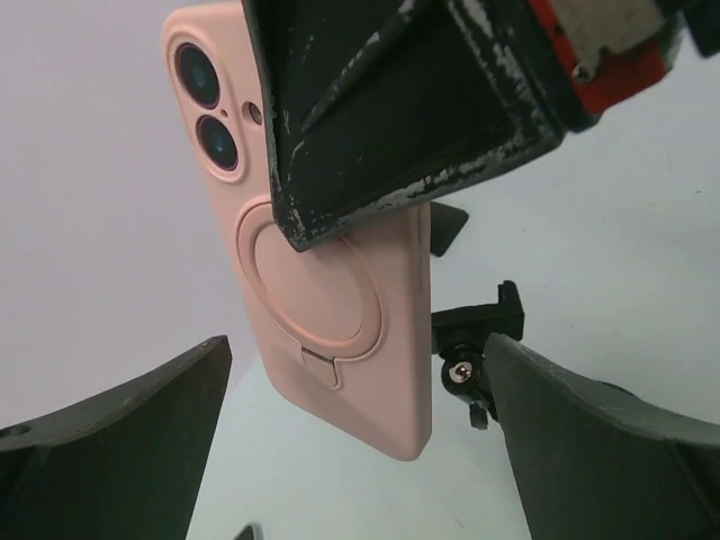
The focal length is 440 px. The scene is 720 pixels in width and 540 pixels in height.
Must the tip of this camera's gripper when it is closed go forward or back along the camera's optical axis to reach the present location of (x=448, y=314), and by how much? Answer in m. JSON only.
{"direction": "forward", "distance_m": 0.104}

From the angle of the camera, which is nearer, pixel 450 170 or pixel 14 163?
pixel 450 170

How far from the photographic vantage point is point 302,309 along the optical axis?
0.145 meters

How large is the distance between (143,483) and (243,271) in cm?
8.4

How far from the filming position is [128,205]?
60.0 centimetres

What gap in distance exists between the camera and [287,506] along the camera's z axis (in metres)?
0.537

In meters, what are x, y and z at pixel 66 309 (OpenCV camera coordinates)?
(-0.423, 0.052, 0.620)

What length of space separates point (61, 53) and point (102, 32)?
0.053 meters

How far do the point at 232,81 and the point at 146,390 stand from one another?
7.5cm

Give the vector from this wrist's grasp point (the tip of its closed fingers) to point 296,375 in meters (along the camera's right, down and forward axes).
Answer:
(-0.025, 0.022, 0.023)

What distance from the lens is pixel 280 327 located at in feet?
0.520

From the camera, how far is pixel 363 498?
463mm

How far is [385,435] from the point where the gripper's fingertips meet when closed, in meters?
0.042

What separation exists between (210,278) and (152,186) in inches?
6.39

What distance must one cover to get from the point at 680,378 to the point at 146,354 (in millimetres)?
689

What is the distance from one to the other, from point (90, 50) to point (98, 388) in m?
0.485

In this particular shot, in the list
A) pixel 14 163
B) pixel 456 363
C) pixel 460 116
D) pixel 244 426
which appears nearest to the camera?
pixel 460 116

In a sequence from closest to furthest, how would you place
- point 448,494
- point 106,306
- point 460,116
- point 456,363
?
point 460,116
point 456,363
point 448,494
point 106,306

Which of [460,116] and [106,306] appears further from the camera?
[106,306]

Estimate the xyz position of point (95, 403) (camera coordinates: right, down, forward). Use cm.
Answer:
(-4.9, 2.4, 8.0)

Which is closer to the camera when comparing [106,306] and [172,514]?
[172,514]

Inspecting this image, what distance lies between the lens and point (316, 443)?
55.8 cm

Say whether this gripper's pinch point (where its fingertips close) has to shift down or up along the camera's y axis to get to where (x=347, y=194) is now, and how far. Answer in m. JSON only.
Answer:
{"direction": "up", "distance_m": 0.034}

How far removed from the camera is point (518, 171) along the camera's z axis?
21.46 inches

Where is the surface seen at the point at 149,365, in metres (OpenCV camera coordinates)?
(-0.345, 0.147, 0.702)

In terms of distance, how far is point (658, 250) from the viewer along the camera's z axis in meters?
0.373

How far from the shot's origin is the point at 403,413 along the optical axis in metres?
0.142
